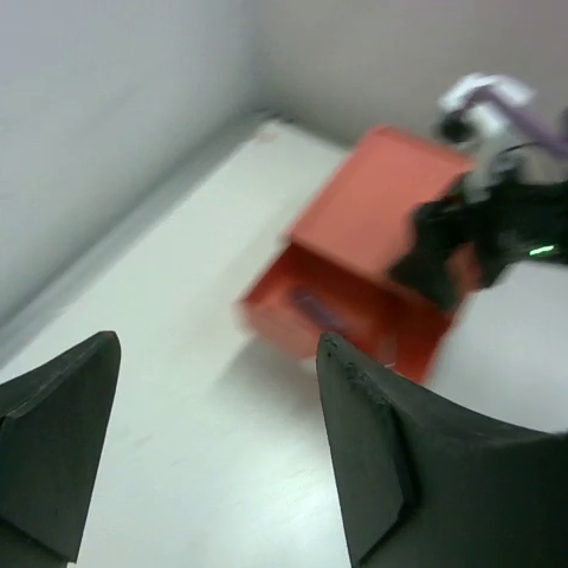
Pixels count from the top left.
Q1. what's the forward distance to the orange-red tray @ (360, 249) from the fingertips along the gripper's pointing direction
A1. 24.9 cm

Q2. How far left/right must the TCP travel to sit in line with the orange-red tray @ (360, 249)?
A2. right: 13.6 cm

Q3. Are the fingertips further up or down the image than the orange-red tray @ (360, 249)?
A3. down

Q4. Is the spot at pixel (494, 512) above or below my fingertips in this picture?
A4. below

